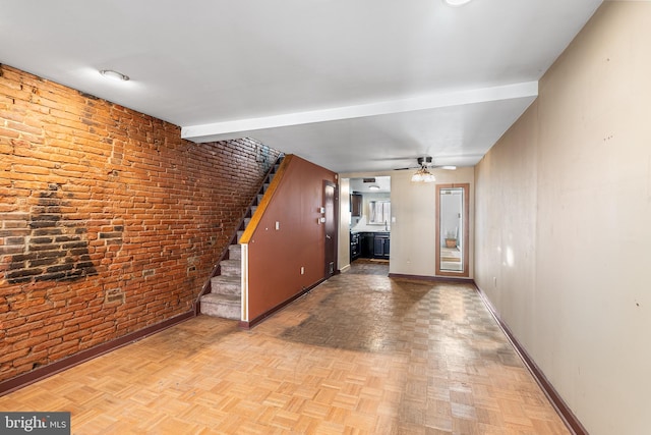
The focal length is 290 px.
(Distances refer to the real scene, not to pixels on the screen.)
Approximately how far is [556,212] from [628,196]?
767 mm

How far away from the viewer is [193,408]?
6.92 feet

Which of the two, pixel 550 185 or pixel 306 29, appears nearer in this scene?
pixel 306 29

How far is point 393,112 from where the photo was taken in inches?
112

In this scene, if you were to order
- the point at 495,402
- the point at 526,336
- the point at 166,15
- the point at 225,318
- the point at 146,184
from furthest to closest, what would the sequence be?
the point at 225,318, the point at 146,184, the point at 526,336, the point at 495,402, the point at 166,15

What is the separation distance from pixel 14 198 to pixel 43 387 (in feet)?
4.90

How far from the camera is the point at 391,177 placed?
656cm

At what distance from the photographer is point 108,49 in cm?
200

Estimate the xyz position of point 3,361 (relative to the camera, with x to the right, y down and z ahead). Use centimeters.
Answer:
(-242, 108, 221)

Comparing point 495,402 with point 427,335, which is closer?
point 495,402

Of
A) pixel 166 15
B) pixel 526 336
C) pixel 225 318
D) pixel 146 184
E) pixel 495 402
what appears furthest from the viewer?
pixel 225 318

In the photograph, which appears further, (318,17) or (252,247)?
(252,247)

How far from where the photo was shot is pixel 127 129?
3.08 meters

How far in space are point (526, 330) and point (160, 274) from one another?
12.8 feet

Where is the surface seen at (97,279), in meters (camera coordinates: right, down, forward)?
(-2.18, 0.59, 2.81)

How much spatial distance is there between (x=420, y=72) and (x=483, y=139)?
2.04 m

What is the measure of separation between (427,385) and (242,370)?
1583 mm

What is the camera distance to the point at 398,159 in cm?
520

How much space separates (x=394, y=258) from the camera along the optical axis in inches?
258

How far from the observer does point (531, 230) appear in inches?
104

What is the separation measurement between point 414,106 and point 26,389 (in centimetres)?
396

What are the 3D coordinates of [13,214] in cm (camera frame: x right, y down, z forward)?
(-240, -2, 226)

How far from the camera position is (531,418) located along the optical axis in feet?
6.52
